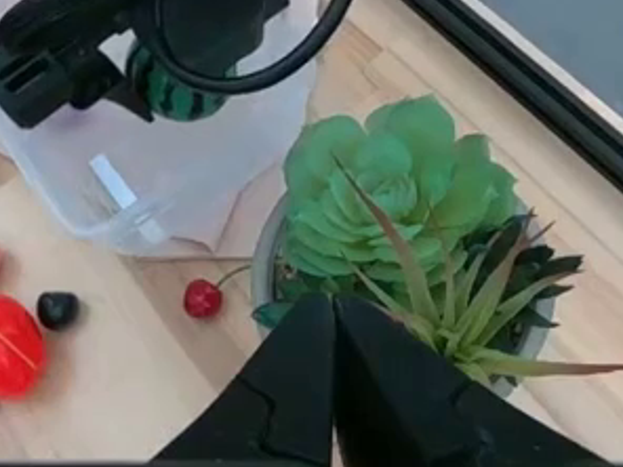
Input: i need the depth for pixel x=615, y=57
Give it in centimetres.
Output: 139.0
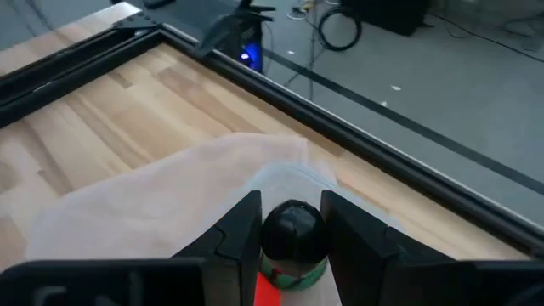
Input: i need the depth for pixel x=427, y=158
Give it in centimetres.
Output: 130.8
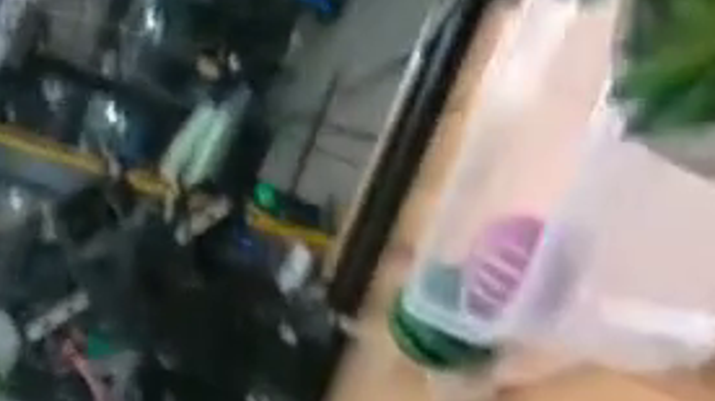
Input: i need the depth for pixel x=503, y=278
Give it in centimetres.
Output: 42.3
